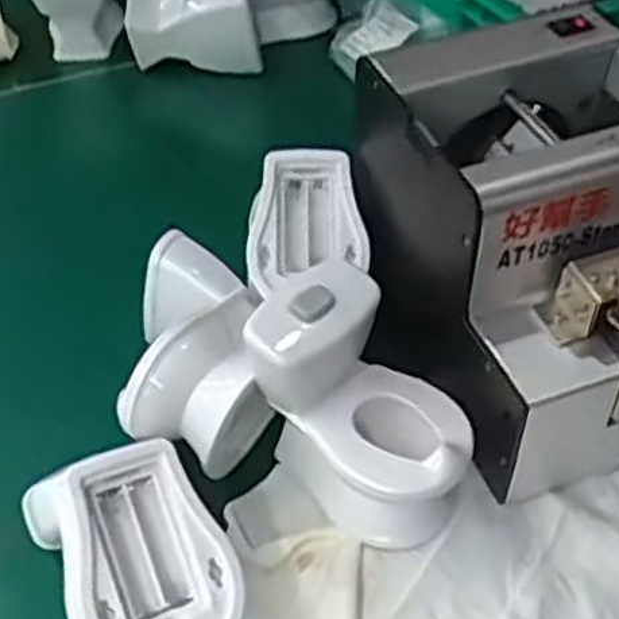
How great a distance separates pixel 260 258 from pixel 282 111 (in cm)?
26.3

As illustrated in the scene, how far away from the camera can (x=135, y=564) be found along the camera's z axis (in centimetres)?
35.1

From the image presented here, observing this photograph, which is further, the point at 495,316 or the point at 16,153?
the point at 16,153

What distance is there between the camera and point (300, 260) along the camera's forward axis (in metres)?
0.468

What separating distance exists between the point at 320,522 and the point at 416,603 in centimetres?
6.0

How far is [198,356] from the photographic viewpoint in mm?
439

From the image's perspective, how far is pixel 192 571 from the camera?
13.76 inches

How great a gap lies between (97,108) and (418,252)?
1.180ft

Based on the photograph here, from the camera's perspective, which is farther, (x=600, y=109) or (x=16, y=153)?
(x=16, y=153)

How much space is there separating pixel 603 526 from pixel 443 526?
0.074 m

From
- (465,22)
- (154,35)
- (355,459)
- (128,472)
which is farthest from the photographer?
(154,35)

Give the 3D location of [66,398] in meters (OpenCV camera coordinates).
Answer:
(-0.222, 0.081, 0.821)

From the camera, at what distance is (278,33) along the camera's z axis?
0.715 metres

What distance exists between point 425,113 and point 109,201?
0.389 meters

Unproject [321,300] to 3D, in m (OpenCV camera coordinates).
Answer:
(0.005, -0.004, 0.392)

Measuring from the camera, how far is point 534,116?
424 millimetres

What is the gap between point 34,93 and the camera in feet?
2.303

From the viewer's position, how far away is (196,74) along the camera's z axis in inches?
27.15

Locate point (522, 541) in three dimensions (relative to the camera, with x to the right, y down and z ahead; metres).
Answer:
(0.099, 0.107, 0.416)

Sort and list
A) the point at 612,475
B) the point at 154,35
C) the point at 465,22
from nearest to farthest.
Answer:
the point at 612,475 < the point at 465,22 < the point at 154,35

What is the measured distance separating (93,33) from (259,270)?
0.329 meters

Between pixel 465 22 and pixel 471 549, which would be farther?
pixel 465 22

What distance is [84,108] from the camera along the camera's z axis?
706 millimetres
